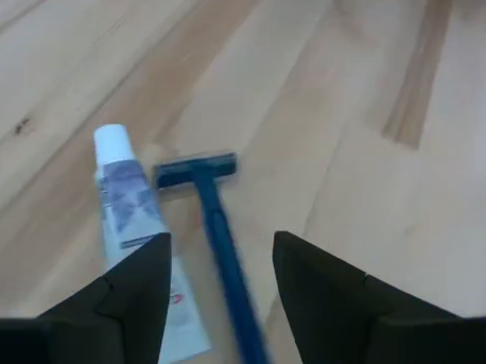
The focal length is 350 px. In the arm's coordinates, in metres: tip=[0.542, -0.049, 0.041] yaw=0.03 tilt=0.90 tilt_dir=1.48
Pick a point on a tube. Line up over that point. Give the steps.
Tube: at (132, 220)
Going straight down, the gripper lands at: (204, 277)
Offset right in the picture ≈ -0.032 m
Offset up in the picture ≈ 0.018 m
Picture right, in the arm's axes = (cos(yaw), sin(yaw)) = (cos(0.03), sin(0.03)) = (1.000, 0.030)
Picture up, in the arm's axes = (-sin(yaw), cos(yaw)) = (-0.030, 1.000)
Move = offset right × picture right + offset up × picture up = -0.032 × (1.000, 0.030) + 0.018 × (-0.030, 1.000) = (-0.033, 0.017) m
Target = tip + move = (0.542, -0.049) + (-0.033, 0.017) = (0.509, -0.032) m
Length of the move = √((-0.033)² + 0.017²) = 0.037 m
Lined up to begin with (within 0.02 m)? 0.037 ≥ 0.02, so no
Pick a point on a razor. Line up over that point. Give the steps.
Razor: at (218, 234)
Going straight down, the gripper lands at: (204, 277)
Offset right in the picture ≈ 0.006 m
Offset up in the picture ≈ 0.019 m
Picture right, in the arm's axes = (cos(yaw), sin(yaw)) = (cos(0.03), sin(0.03)) = (1.000, 0.030)
Picture up, in the arm's axes = (-sin(yaw), cos(yaw)) = (-0.030, 1.000)
Move = offset right × picture right + offset up × picture up = 0.006 × (1.000, 0.030) + 0.019 × (-0.030, 1.000) = (0.005, 0.019) m
Target = tip + move = (0.542, -0.049) + (0.005, 0.019) = (0.547, -0.030) m
Length of the move = √(0.005² + 0.019²) = 0.01965 m
Lined up to begin with (within 0.02 m)? 0.01965 < 0.02, so yes
